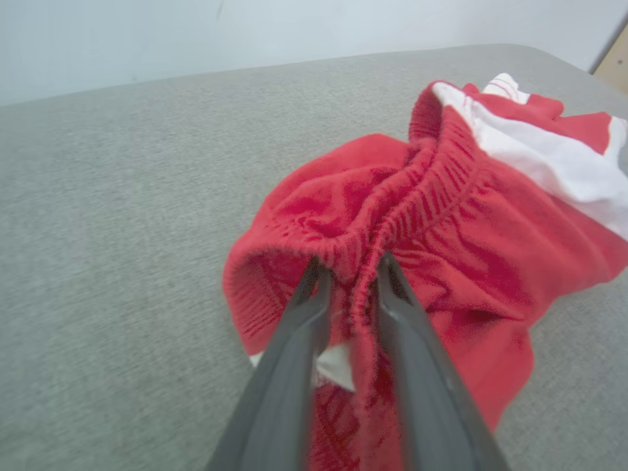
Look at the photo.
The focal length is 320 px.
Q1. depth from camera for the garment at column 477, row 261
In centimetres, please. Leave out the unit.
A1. 11.8

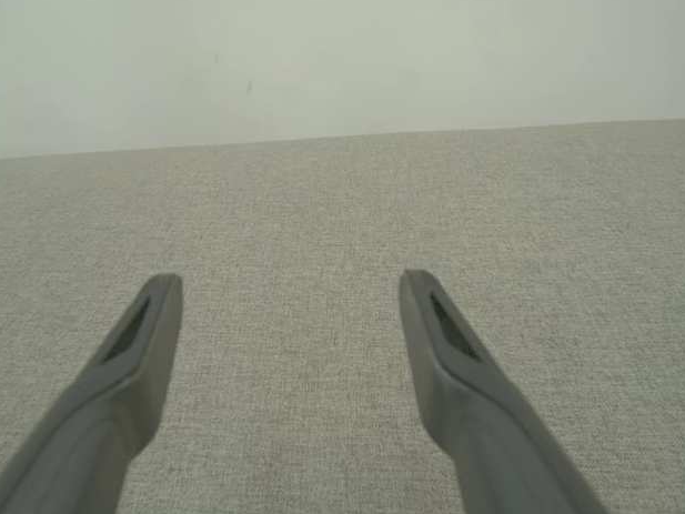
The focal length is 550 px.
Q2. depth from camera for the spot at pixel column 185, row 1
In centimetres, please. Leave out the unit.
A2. 58.1

